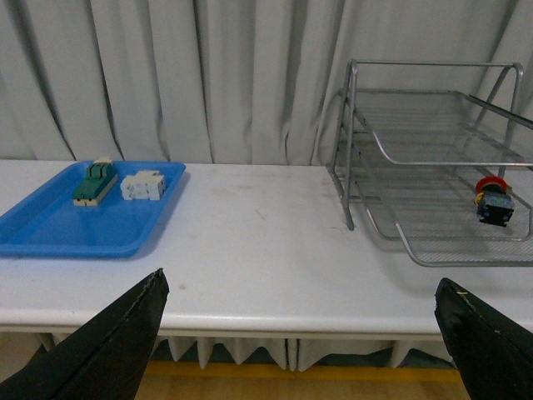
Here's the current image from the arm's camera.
- Distance from the white blocky component seen at column 141, row 185 to the blue tray seen at column 83, row 222? Answer in a sentence.
- Going straight from the blue tray to the white blocky component covers 121 mm.
- distance camera the blue tray
Answer in a sentence.
- From the viewpoint of this photo, the blue tray is 595 mm away.
- Please work out how wide the white blocky component is. Answer in a sentence.
- From the image, the width of the white blocky component is estimated at 84 mm.
- What distance separates the white blocky component from the camera? Answer in a sentence.
- The range from the camera to the white blocky component is 645 mm.
- Let me know the depth of the green-and-cream switch block. Answer in a sentence.
- The range from the camera to the green-and-cream switch block is 658 mm.
